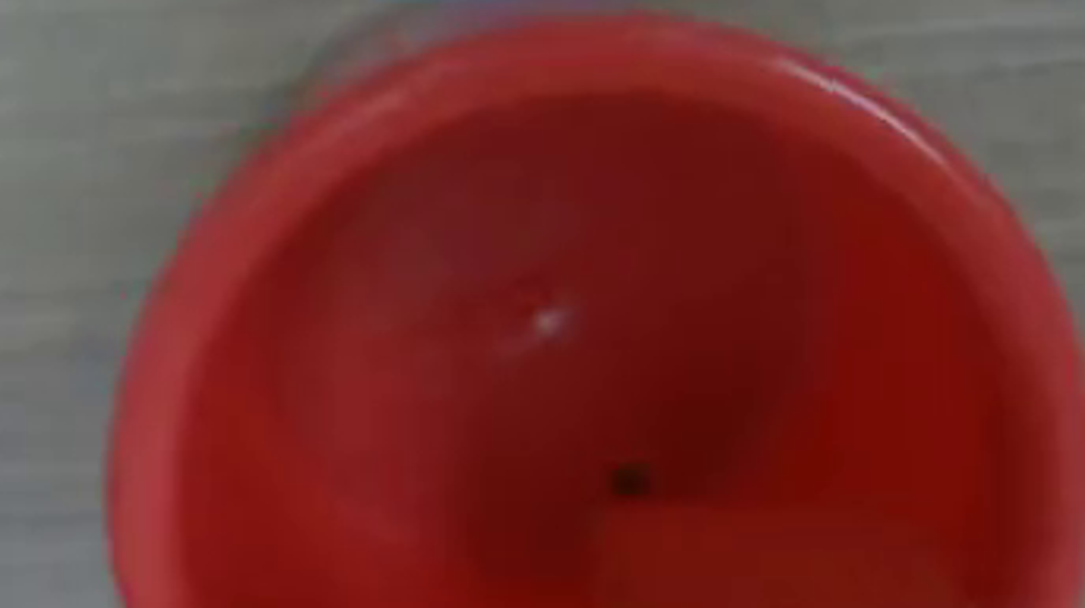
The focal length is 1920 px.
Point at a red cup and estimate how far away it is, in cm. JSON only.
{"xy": [572, 256], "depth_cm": 25.3}
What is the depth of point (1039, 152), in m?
0.257
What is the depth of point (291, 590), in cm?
22.3
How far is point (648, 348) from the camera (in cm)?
25.5
